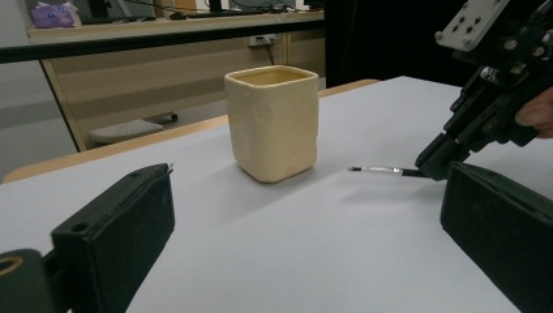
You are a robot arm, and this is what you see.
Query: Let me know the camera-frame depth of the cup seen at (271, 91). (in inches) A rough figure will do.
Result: Estimated at 10 inches.
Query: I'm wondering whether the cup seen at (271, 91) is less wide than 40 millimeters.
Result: No
